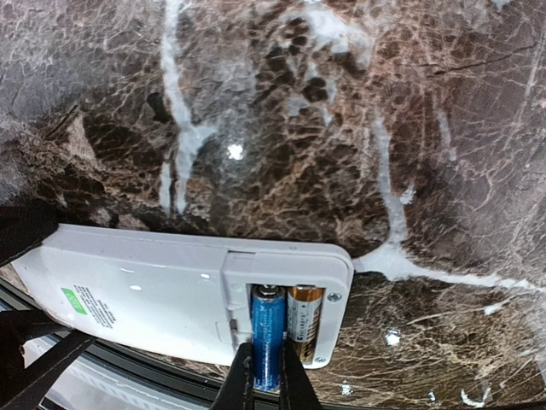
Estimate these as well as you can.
Question: Can you tell me whether the gripper should move up or down in the image to get away from the gold battery located at <304, 298>?
Answer: down

Question: For avoiding the gold battery located at <304, 298>, which lateral direction is correct for the gripper?
Answer: left

